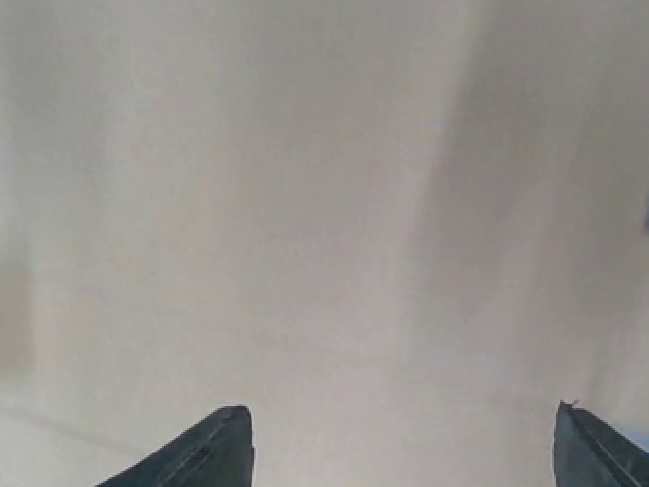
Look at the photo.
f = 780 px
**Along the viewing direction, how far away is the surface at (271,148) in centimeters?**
24.9

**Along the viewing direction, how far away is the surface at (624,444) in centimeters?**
11.2

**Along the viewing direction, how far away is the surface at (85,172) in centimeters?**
28.1

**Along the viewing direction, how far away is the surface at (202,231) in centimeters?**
26.6

